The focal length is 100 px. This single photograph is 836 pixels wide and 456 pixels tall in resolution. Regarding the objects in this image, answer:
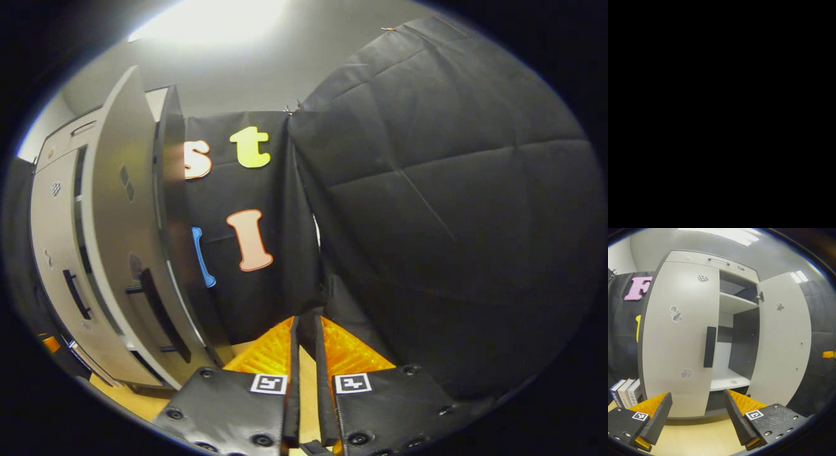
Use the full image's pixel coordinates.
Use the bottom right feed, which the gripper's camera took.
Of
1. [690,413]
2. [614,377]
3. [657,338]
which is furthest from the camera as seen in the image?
[614,377]

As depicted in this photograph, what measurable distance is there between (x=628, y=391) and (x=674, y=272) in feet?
2.138

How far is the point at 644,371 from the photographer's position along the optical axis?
0.260 meters

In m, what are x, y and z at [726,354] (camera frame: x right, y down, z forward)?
(0.035, 0.098, 0.723)

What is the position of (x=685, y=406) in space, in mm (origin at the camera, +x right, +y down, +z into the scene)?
(-138, 327, 343)

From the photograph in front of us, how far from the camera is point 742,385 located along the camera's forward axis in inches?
18.81

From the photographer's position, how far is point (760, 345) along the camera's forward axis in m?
0.488

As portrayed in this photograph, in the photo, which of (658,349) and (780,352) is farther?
(780,352)

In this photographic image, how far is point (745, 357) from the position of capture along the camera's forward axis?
0.593 metres

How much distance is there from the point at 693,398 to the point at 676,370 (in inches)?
6.84

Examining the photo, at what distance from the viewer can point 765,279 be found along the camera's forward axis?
43.2cm

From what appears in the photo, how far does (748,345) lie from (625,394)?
28.55 inches

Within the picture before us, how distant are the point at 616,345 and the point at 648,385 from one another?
65.1cm

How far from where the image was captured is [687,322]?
321 mm

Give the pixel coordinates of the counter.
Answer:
(697,437)

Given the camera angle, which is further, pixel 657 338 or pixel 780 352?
pixel 780 352

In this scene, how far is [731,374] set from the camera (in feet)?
1.977

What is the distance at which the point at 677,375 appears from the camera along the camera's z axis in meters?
0.317
